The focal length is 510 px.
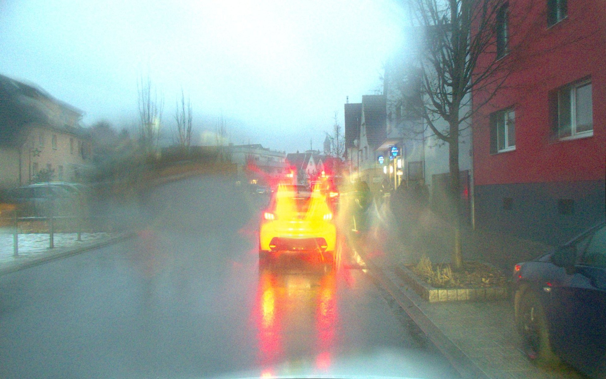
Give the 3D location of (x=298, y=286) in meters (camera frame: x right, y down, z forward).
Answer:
(-0.20, 1.95, 10.41)

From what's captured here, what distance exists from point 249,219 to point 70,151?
45343mm

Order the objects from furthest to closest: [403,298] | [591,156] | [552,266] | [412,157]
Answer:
[412,157], [591,156], [403,298], [552,266]

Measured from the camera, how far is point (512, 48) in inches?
288

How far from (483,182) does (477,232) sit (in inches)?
63.1

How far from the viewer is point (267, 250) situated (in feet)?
34.2

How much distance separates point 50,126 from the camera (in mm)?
45304

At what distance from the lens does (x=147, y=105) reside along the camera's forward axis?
898 inches

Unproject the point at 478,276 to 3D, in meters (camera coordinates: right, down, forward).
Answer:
(2.57, 1.29, 7.65)

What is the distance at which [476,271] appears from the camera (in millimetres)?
7974

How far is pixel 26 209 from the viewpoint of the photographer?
1638 cm

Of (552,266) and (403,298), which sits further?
(403,298)

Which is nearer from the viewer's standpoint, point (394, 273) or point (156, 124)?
point (394, 273)

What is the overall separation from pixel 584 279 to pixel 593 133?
8.21 m

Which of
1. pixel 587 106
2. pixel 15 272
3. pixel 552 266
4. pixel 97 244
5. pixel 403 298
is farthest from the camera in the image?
pixel 97 244

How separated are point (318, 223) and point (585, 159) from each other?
18.7 feet

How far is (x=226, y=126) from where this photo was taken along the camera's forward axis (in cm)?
4348

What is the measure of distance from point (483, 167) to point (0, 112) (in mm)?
16385

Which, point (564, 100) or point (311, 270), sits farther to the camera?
point (564, 100)

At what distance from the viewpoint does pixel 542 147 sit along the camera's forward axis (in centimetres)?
1242

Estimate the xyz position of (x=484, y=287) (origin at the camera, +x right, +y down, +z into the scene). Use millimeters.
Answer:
(2400, 1304, 6906)

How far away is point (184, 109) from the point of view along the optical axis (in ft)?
96.3

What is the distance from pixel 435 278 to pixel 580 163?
5.36m
